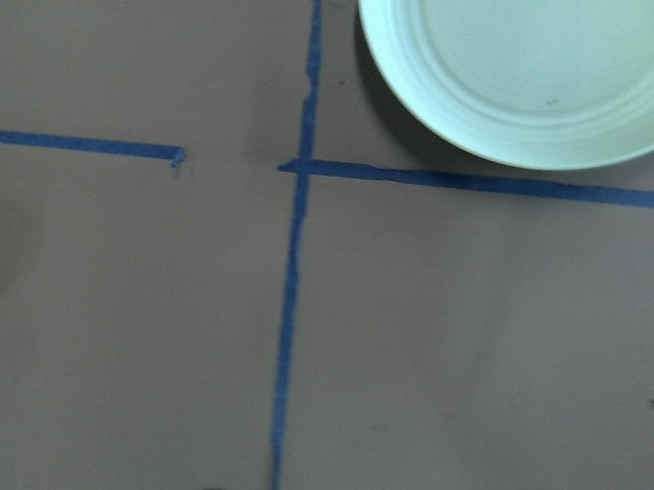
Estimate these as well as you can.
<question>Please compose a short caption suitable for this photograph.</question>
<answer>A pale plate rests on a surface marked with blue tape.</answer>
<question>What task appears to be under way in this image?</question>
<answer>Possibly handling or positioning a plate</answer>
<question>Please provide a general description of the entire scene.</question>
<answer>The photo looks down on a plain greyish-brown surface marked with strips of blue tape. A pale, round plate is partly visible in the upper right corner. The rest of the surface is mostly empty.</answer>
<question>From the camera, how far is the green plate seen at (531, 71) in millimetres?</question>
<answer>~291 millimetres</answer>
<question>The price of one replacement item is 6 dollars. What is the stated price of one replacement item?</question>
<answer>The stated price of one replacement item is 6 dollars.</answer>
